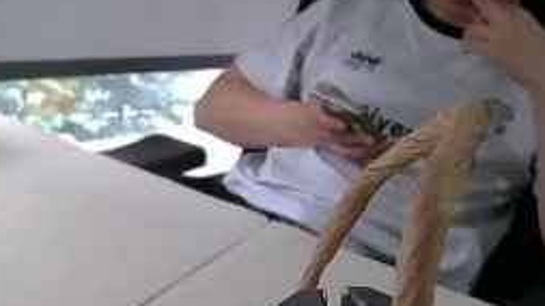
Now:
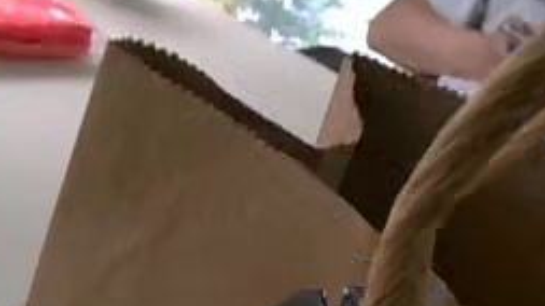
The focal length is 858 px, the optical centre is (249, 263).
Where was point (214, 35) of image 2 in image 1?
[25, 157]
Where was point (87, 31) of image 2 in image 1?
out of view
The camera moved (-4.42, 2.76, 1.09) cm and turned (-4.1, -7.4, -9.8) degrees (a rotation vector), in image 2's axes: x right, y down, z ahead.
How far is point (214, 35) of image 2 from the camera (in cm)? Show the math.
Match in image 1: (25, 157)
Lens distortion: small
With the camera's turn undone = (25, 157) rotated by (4.1, 7.4, 9.8) degrees = (164, 70)
Shift in x = 164 - 214 = -50 px
Pixels from centre = 164 - 249 = -85 px
Depth = (focal length × move right - pixels from centre × move ahead) / shift = (858 × (-4.42) - (-85) × 1.09) / (-50) = (-3792.36 - (-92.65)) / (-50) = -3699.71 / (-50) = 74.0 cm
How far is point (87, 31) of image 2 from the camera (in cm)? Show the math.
Match in image 1: out of view, so can't triangulate
Depth ≈ 57.2 cm
